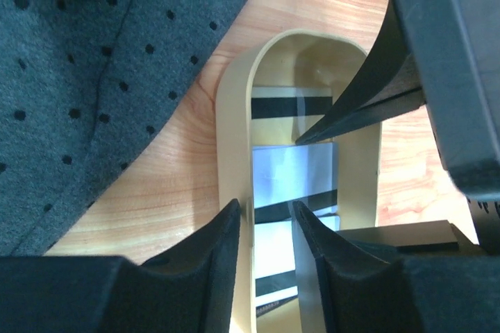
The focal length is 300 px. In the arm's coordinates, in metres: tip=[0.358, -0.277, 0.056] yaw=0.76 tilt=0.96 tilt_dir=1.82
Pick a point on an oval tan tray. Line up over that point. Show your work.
Oval tan tray: pixel (310, 59)
Where the gripper would land: (236, 196)
Offset right in the image ≈ 0.052 m
Offset up in the image ≈ 0.088 m
Image right, in the arm's axes = (cos(yaw), sin(yaw)) = (cos(0.76), sin(0.76)) = (0.725, 0.689)
Image up, in the arm's axes = (-sin(yaw), cos(yaw)) = (-0.689, 0.725)
Move = offset right × image right + offset up × image up = 0.052 × (0.725, 0.689) + 0.088 × (-0.689, 0.725) = (-0.023, 0.100) m
Goal = tip + move = (0.358, -0.277) + (-0.023, 0.100) = (0.335, -0.177) m
Distance to move = √((-0.023)² + 0.100²) = 0.103 m
Lined up before the move (within 0.02 m)? 0.103 ≥ 0.02, so no
